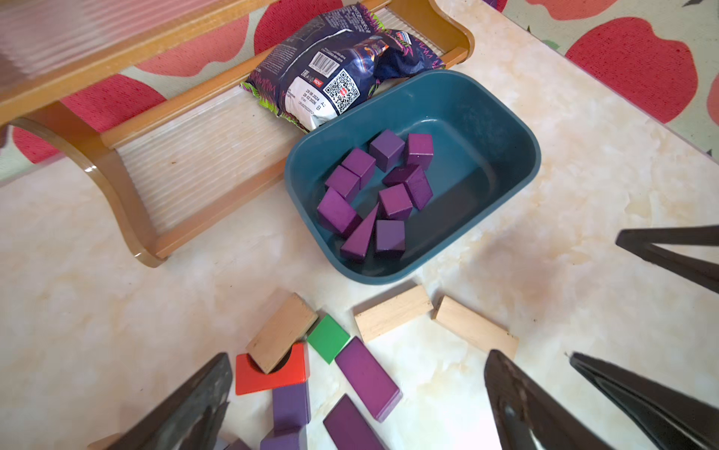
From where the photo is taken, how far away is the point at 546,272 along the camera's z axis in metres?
0.273

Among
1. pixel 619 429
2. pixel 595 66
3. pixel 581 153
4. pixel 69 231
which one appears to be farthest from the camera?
pixel 595 66

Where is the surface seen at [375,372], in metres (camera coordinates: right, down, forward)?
(0.018, 0.127, 0.223)

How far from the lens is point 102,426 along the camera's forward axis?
22.0cm

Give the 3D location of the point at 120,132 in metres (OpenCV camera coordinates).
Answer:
(-0.290, -0.100, 0.311)

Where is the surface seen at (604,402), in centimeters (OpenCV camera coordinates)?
(22.6, 15.5, 22.8)

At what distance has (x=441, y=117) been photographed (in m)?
0.335

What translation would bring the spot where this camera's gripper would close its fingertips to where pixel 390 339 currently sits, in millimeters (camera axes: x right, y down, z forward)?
(35, 60, 153)

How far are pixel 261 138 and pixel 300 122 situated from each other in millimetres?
82

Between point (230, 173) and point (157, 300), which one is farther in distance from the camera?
point (230, 173)

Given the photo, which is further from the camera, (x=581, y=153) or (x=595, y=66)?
(x=595, y=66)

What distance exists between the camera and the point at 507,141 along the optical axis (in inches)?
11.12

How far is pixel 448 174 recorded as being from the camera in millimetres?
313

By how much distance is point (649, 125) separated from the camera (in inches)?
13.82

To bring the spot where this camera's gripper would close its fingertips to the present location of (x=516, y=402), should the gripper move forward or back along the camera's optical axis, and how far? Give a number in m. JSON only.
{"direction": "back", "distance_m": 0.019}

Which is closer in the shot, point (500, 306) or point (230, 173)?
point (500, 306)

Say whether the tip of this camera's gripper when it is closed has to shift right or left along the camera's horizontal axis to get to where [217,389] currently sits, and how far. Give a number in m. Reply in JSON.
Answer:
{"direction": "left", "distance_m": 0.047}

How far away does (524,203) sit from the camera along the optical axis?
0.997ft

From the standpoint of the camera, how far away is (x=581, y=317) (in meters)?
0.256

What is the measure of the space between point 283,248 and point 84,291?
20.9cm

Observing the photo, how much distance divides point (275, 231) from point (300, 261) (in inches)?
1.78

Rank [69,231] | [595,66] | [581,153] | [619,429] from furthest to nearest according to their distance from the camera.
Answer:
[595,66], [581,153], [69,231], [619,429]

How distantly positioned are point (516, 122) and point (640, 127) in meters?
0.243

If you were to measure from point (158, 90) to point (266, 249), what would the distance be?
303 millimetres

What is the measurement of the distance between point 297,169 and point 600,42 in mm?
542

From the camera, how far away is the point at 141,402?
227mm

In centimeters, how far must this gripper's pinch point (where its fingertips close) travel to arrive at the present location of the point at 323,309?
17.0
